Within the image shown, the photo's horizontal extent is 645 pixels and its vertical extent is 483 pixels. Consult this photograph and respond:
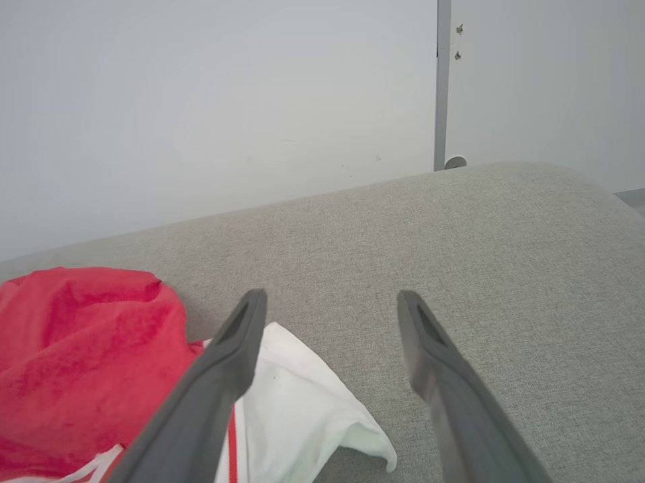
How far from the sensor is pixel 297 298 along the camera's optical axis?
0.293 m

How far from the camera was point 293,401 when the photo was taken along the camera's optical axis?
0.601ft

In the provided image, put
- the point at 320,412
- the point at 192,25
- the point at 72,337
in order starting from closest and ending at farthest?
the point at 320,412
the point at 72,337
the point at 192,25

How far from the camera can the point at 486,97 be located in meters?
0.574

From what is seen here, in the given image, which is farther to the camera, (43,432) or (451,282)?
(451,282)

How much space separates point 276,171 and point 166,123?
0.188m

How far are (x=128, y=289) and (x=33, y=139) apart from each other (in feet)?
1.392

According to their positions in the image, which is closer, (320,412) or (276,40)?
(320,412)

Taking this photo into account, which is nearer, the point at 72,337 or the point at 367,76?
the point at 72,337

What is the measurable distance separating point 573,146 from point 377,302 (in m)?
0.615

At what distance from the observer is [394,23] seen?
46.8cm

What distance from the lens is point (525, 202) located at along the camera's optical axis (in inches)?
13.84

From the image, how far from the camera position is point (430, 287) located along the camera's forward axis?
10.90 inches

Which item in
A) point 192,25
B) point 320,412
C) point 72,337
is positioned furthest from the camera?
point 192,25

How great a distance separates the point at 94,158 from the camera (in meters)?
0.546

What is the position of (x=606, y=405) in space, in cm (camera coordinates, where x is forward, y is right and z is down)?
(19.1, 16.9, 9.8)

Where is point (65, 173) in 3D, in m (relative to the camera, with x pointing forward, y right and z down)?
(0.555, -0.430, -0.114)

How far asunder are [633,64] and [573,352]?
620mm

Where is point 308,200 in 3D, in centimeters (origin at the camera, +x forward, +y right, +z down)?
(42.3, -1.8, -5.2)

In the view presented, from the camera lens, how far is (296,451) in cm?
16.4

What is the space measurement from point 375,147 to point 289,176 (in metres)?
0.159

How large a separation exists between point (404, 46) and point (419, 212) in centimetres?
28.6

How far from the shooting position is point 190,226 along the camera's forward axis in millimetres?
430
